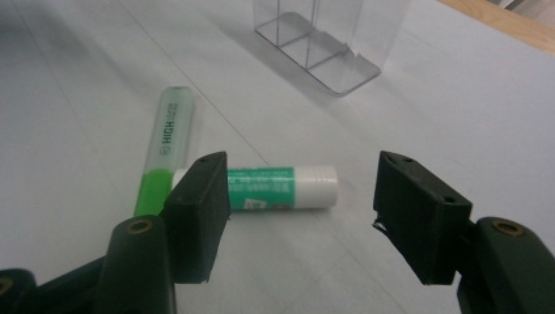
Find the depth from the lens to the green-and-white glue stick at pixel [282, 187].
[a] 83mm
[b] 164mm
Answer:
b
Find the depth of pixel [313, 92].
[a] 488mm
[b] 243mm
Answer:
b
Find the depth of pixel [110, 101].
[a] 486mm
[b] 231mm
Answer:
b
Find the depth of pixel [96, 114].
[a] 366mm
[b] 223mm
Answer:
b
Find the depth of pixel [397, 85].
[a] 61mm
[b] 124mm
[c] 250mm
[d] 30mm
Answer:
c
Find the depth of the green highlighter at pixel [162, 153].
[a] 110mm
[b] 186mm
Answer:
b
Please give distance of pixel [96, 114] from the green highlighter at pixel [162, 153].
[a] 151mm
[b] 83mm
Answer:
b
